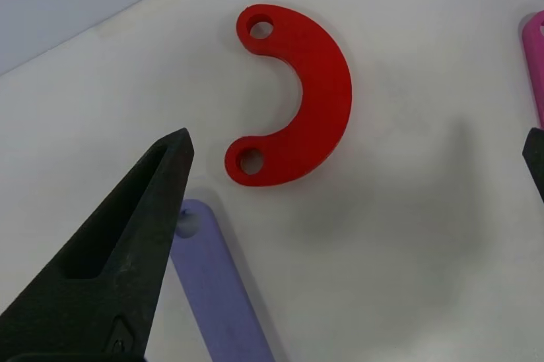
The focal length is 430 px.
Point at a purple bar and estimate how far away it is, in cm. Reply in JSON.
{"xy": [210, 281], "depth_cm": 14.6}
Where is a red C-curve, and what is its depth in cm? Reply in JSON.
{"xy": [298, 146], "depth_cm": 15.1}
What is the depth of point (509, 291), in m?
0.154
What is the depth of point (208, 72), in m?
0.164
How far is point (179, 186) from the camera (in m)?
0.113
